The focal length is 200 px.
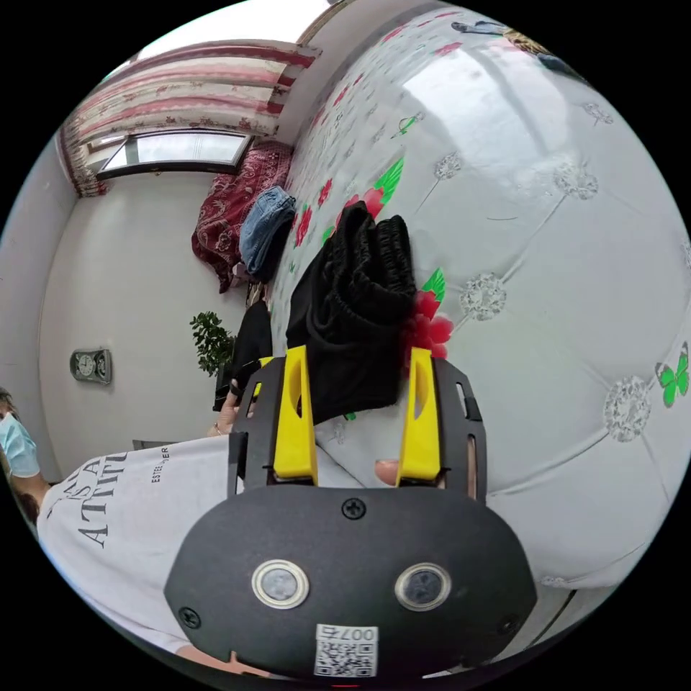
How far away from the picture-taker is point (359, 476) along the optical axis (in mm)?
258

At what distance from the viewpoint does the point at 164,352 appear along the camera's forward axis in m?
1.320

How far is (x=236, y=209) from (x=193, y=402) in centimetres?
161.7

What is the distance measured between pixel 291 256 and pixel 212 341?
95.6 cm

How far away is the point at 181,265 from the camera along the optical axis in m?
1.398

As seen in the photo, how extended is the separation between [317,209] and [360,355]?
53.6 cm

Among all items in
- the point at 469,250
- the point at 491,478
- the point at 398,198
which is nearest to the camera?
the point at 491,478

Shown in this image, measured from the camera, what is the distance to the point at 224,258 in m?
1.407

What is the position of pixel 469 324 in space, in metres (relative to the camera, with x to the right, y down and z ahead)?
(0.096, -0.022, 0.142)

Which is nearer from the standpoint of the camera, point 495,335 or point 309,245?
point 495,335

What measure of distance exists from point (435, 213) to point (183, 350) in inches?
76.77

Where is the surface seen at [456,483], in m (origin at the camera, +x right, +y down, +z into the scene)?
(0.036, 0.043, 0.053)

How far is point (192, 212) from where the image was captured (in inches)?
55.07

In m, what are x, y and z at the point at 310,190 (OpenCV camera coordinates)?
(-0.136, -0.599, 0.603)

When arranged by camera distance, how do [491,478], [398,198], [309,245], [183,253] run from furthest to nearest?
1. [183,253]
2. [309,245]
3. [398,198]
4. [491,478]

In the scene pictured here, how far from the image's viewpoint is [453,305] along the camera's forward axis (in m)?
0.155

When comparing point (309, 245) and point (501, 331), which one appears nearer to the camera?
point (501, 331)

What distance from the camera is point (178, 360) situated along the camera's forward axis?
54.59 inches

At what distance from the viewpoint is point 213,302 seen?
1561 mm

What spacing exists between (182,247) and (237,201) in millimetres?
739

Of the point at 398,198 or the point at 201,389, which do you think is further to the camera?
the point at 201,389

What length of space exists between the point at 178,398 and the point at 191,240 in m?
1.453

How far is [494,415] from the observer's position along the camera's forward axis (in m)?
0.119
